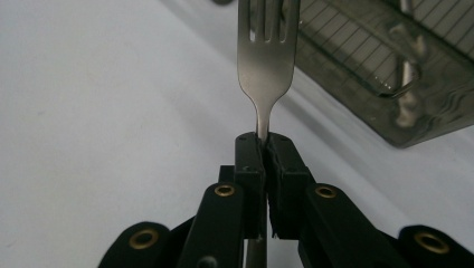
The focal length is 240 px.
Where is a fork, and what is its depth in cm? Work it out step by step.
Location: (265, 54)
Opposite edges: (239, 70), (293, 72)
Size in pixels = √((293 − 239)² + (72 − 70)²) = 54 px
Physical size ≈ 1.9 cm
Distance = focal length × physical size / size in pixels = 240 × 1.9 / 54 = 8.4 cm
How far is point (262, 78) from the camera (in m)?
0.08
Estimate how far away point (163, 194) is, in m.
0.15
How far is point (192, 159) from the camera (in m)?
0.16
